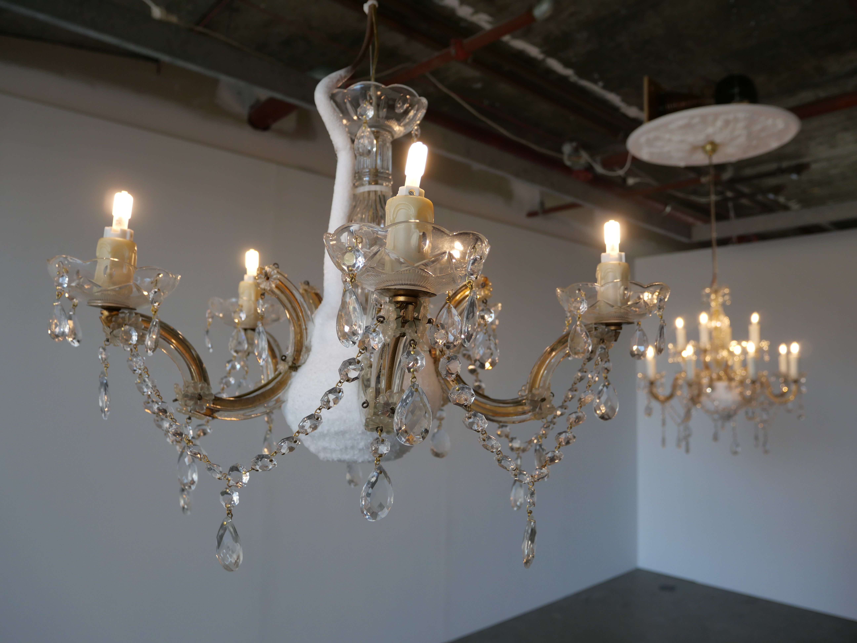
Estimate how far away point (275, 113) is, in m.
2.44
